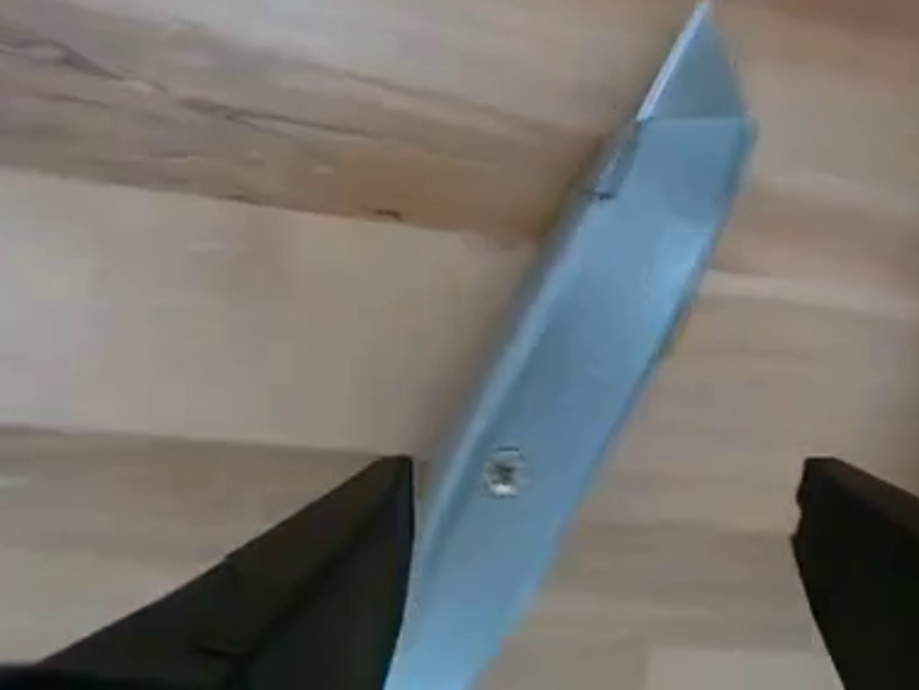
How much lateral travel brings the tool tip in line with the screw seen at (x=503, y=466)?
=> left: 0.017 m
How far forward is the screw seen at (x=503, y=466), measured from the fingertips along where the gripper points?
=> 0.043 m
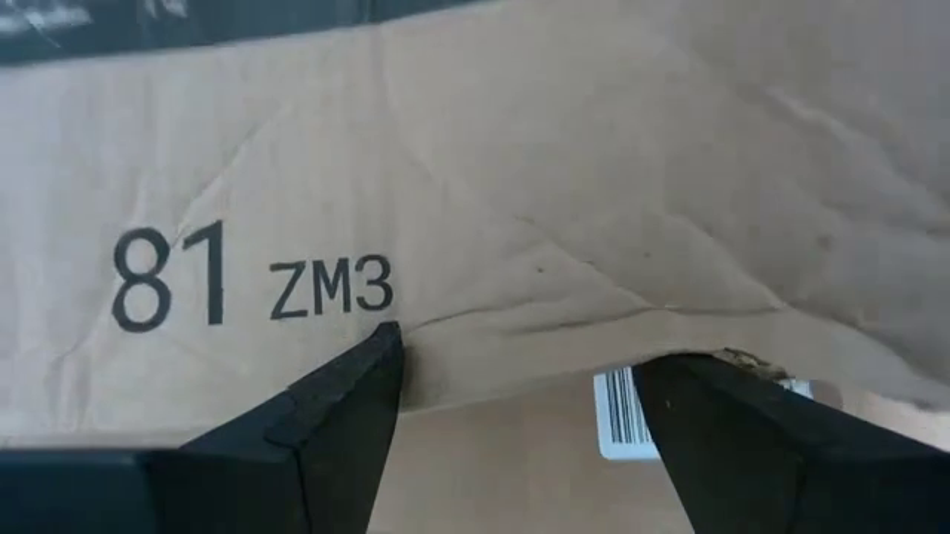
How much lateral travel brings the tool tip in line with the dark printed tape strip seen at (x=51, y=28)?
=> left: 0.131 m
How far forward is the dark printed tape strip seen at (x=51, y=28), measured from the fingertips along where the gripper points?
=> 0.053 m
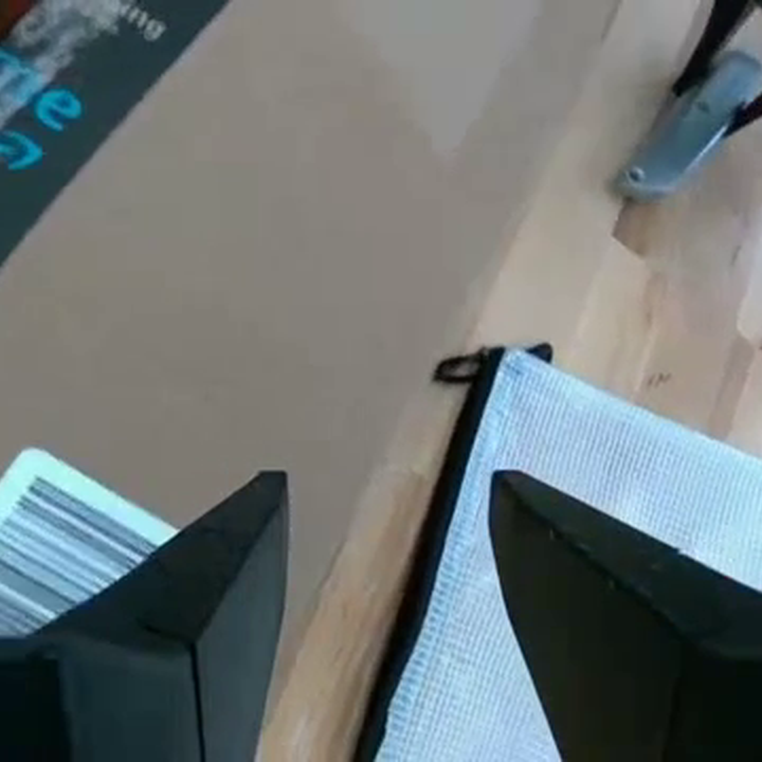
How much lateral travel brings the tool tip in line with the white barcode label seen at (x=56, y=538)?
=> left: 0.067 m
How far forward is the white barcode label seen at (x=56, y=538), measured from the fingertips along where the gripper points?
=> 0.024 m
